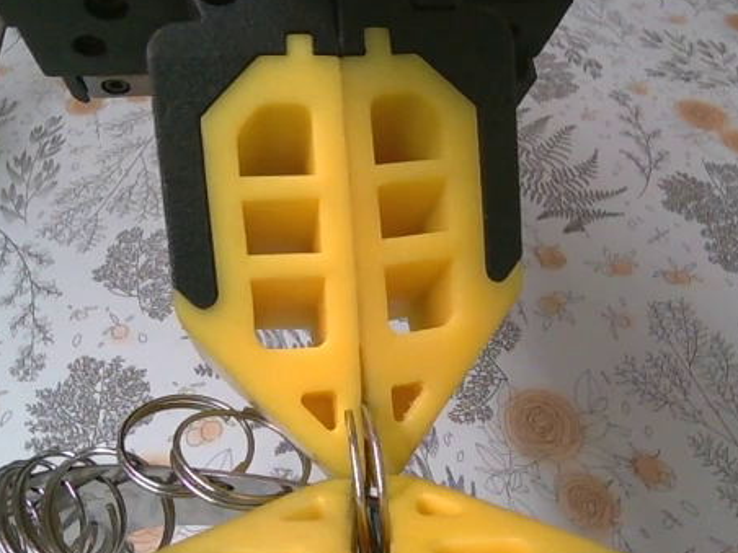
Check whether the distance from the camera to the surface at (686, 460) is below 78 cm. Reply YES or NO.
YES
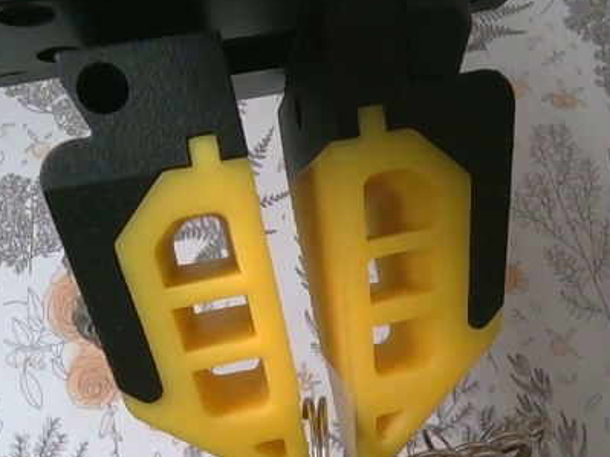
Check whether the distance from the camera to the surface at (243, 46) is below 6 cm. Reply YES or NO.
NO
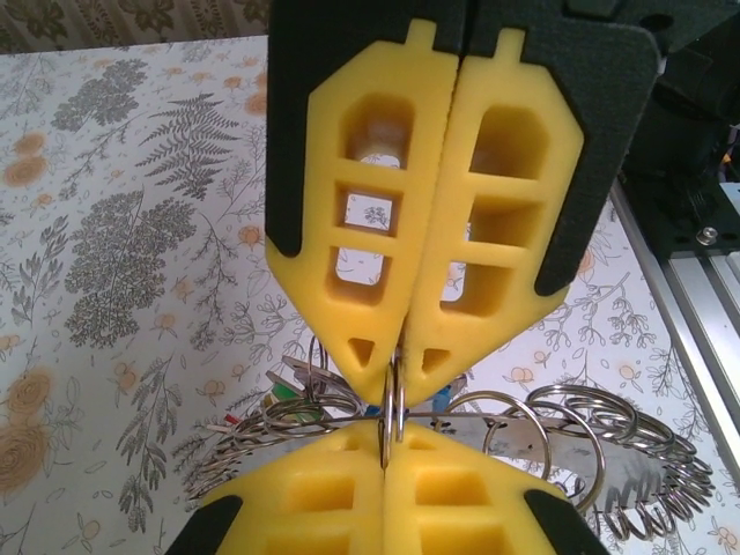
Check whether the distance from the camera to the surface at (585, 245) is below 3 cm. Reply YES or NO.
NO
